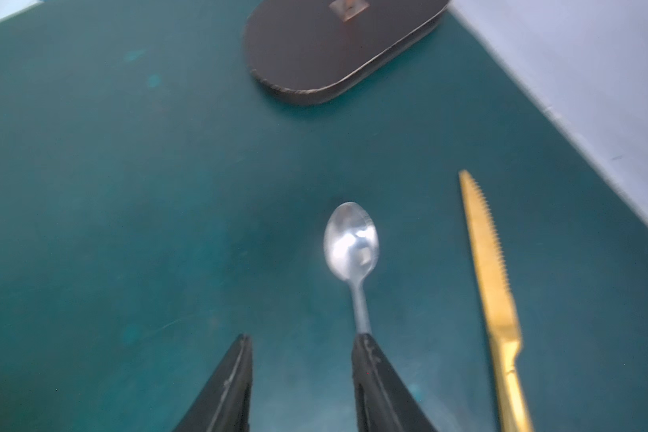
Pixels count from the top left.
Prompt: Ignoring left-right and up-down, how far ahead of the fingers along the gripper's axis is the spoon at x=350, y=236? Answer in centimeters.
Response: 12.4

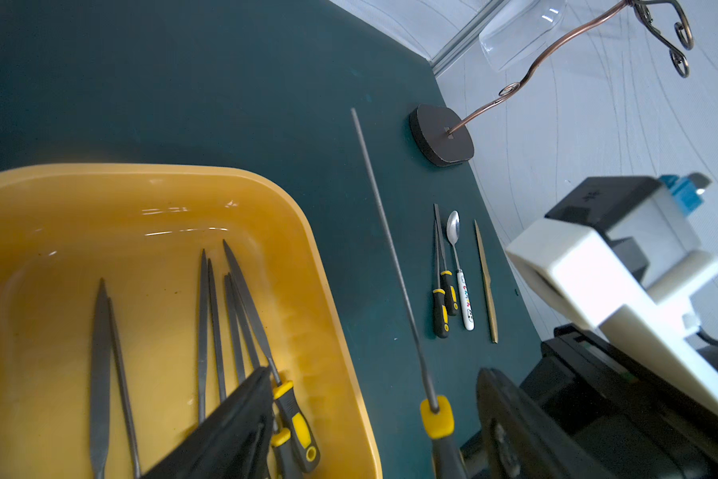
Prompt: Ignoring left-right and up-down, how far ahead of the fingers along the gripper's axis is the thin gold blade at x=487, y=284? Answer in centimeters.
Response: 33.0

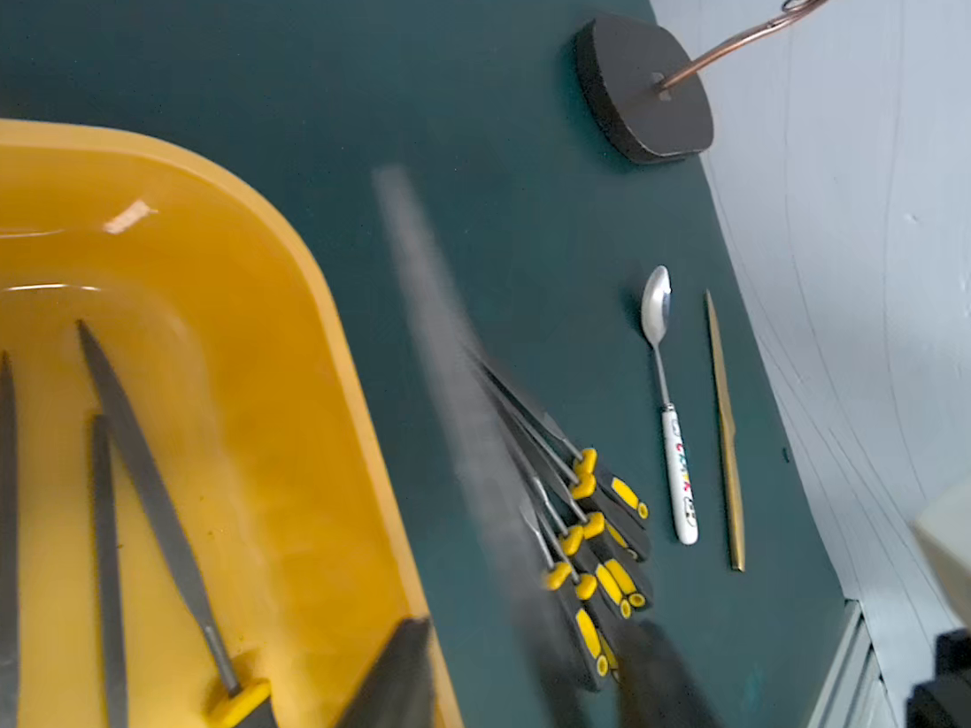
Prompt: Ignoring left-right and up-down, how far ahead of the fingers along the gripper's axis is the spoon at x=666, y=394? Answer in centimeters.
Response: 29.0

